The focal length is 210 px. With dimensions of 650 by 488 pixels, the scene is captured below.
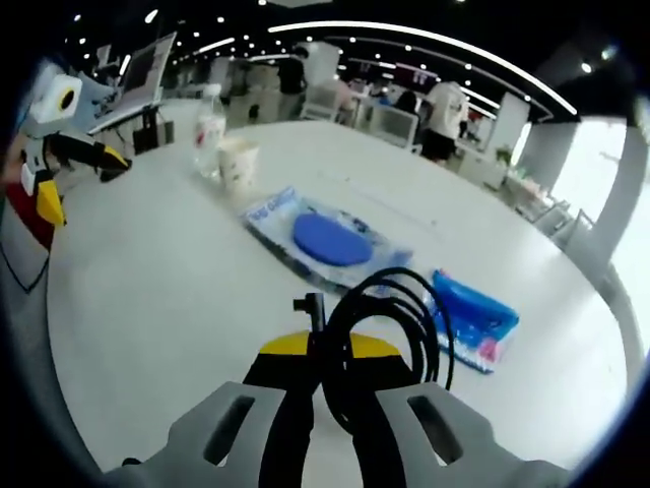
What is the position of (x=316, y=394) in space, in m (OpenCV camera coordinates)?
(-0.010, 0.119, 0.135)

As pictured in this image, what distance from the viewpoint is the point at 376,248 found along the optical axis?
0.893ft

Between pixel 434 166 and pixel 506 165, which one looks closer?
pixel 434 166

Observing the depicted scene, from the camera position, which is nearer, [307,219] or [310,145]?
[307,219]

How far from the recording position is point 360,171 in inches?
19.79

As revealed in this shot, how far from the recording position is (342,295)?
217mm

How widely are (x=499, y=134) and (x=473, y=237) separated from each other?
197.39 inches

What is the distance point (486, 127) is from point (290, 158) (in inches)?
202.22

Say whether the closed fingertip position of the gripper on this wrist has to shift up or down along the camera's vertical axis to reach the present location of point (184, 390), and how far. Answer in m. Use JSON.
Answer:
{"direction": "down", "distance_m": 0.061}

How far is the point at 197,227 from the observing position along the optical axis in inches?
9.75

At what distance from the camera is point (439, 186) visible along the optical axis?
573 mm

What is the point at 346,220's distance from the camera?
310 millimetres

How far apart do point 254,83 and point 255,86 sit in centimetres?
7.7

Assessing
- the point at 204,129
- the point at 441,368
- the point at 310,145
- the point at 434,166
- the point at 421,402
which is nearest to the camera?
the point at 421,402

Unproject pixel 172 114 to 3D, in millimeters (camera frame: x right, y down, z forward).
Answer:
(-1338, -1075, 1230)

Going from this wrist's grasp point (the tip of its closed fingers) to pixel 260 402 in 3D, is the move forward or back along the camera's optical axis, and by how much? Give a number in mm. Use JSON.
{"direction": "back", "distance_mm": 76}

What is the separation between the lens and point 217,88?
264mm

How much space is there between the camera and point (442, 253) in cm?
31.0

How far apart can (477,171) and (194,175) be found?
301.6 cm

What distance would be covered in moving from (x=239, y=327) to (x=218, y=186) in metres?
0.266

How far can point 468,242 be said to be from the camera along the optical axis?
358 millimetres

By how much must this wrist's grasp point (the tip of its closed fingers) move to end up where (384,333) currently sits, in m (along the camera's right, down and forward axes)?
(0.042, 0.034, 0.061)

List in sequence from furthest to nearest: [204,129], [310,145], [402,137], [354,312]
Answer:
[402,137] > [310,145] > [204,129] > [354,312]

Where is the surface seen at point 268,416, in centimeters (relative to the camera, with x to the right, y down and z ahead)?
(-1.8, 5.2, 4.6)

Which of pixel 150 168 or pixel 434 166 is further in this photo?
pixel 434 166

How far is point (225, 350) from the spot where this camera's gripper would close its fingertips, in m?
0.104

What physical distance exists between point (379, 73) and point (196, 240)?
3.502 metres
